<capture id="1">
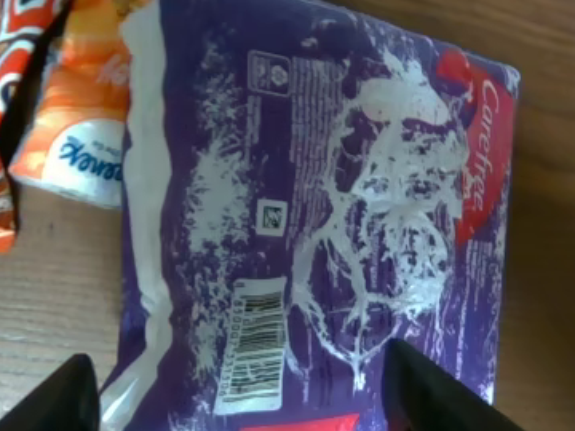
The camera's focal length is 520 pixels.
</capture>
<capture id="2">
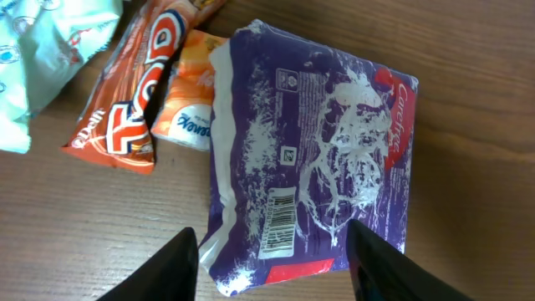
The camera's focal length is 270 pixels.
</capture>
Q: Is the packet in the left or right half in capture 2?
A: Left
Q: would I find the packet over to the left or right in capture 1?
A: Left
